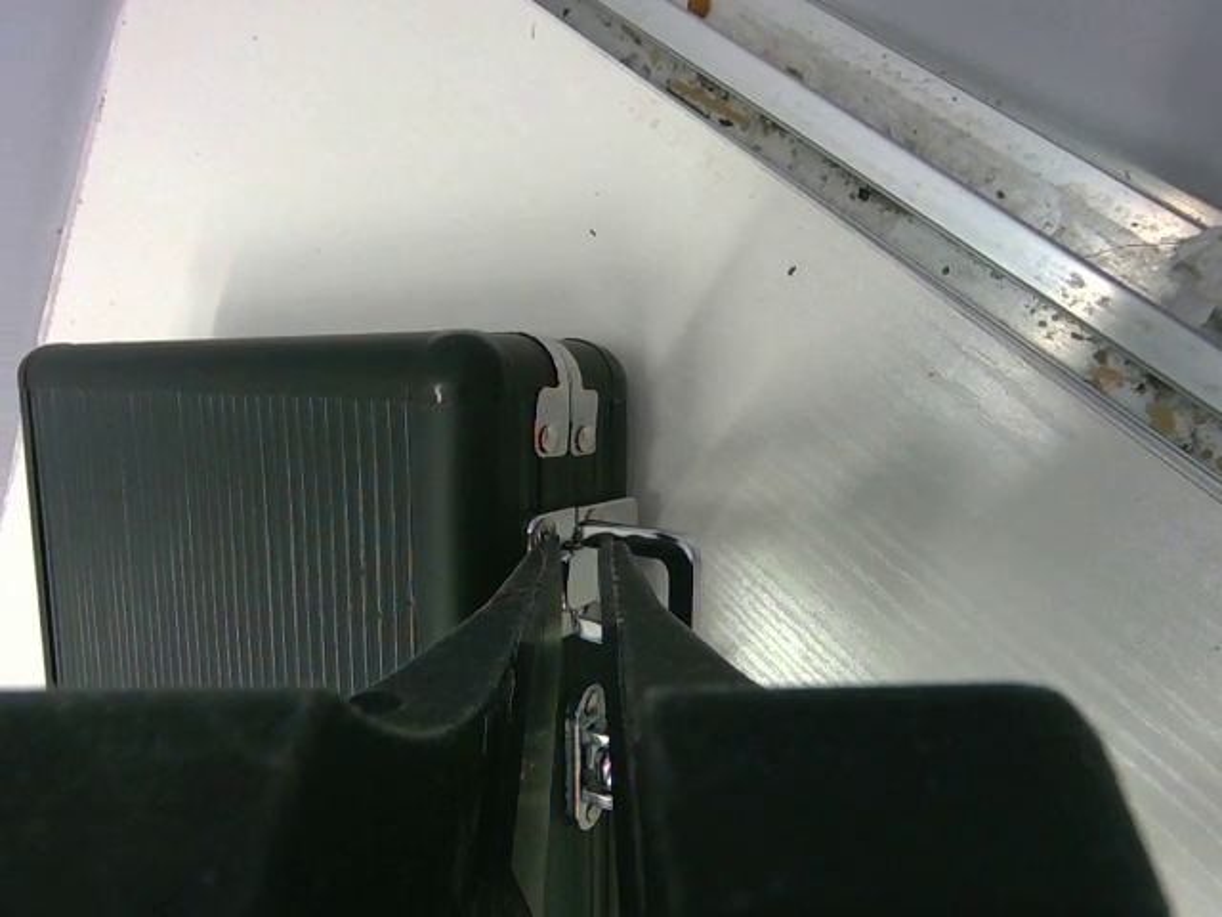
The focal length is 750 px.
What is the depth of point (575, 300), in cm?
19.7
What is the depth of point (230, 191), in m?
0.277
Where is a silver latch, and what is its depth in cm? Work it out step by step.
Position in the image: (566, 409)
Edges: (564, 346), (566, 453)
Size in the image = √((566 - 564)² + (453 - 346)²) = 107 px
True size ≈ 2.3 cm
Depth = focal length · true size / size in the image = 750 · 2.3 / 107 = 16.1 cm
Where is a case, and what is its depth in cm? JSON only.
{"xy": [287, 511], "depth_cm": 17.0}
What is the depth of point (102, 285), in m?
0.336
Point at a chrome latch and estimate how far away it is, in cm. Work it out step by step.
Position in the image: (587, 744)
Edges: (589, 686), (589, 830)
Size in the image = 830 - 686 = 144 px
True size ≈ 3.4 cm
Depth = focal length · true size / size in the image = 750 · 3.4 / 144 = 17.7 cm
